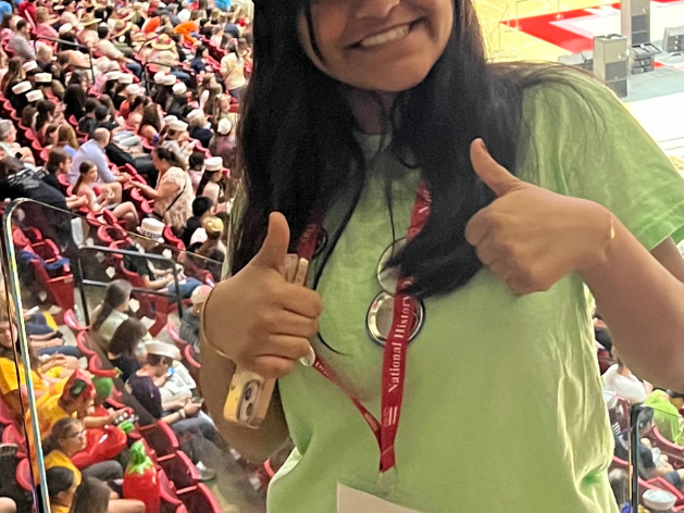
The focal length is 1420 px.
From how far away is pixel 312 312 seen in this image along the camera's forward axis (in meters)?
1.24

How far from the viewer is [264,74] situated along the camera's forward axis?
1377 millimetres

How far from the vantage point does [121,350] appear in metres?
2.91

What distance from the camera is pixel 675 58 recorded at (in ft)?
59.3

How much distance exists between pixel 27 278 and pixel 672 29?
649 inches

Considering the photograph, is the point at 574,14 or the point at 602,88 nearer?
the point at 602,88

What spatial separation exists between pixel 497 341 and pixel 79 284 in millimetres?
1895

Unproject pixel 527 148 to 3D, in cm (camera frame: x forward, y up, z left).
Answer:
(128, 10, -17)

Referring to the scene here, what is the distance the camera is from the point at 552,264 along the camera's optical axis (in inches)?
45.7

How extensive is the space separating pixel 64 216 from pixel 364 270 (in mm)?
1941

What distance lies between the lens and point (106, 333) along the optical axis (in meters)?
2.89

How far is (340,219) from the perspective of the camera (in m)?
1.31

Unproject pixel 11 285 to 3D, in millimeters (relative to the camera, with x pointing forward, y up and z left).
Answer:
(2622, -52, 597)

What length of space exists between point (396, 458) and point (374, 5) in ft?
1.33

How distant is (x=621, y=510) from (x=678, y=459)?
0.31m

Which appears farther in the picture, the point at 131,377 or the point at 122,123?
the point at 122,123

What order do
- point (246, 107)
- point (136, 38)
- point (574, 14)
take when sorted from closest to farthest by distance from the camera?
point (246, 107) < point (136, 38) < point (574, 14)

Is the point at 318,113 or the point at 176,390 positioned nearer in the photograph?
the point at 318,113

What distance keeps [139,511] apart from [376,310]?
1.48 m

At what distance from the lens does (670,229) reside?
124 cm

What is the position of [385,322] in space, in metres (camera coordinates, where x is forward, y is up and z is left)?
(1.24, -0.06, -0.04)

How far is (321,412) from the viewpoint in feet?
4.29

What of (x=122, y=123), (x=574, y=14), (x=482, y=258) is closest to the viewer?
(x=482, y=258)
